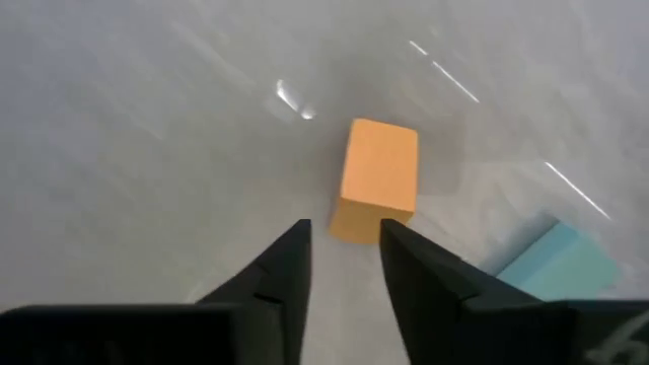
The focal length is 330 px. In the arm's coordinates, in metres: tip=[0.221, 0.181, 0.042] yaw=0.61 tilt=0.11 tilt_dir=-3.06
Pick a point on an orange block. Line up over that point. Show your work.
Orange block: at (377, 177)
Spot straight below the gripper: (355, 210)
Error right in the picture ≈ 0.009 m
Error up in the picture ≈ 0.012 m
Picture right, in the arm's axes = (cos(yaw), sin(yaw)) = (cos(0.61), sin(0.61)) = (0.820, 0.573)
Picture up, in the arm's axes = (-sin(yaw), cos(yaw)) = (-0.573, 0.820)
Move = error right · picture right + error up · picture up = 0.009 · (0.820, 0.573) + 0.012 · (-0.573, 0.820) = (0.001, 0.015) m
New position = tip + move = (0.221, 0.181) + (0.001, 0.015) = (0.222, 0.196) m
Length of the move = √(0.001² + 0.015²) = 0.015 m
Lined up before moving (within 0.02 m)? 0.015 < 0.02, so yes
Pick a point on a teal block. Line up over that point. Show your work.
Teal block: at (558, 258)
Spot straight below the gripper: (355, 210)
Error right in the picture ≈ 0.092 m
Error up in the picture ≈ -0.027 m
Picture right, in the arm's axes = (cos(yaw), sin(yaw)) = (cos(0.61), sin(0.61)) = (0.820, 0.573)
Picture up, in the arm's axes = (-sin(yaw), cos(yaw)) = (-0.573, 0.820)
Move = error right · picture right + error up · picture up = 0.092 · (0.820, 0.573) + (-0.027) · (-0.573, 0.820) = (0.091, 0.031) m
New position = tip + move = (0.221, 0.181) + (0.091, 0.031) = (0.312, 0.212) m
Length of the move = √(0.091² + 0.031²) = 0.096 m
Lined up before moving (within 0.02 m)? 0.096 ≥ 0.02, so no
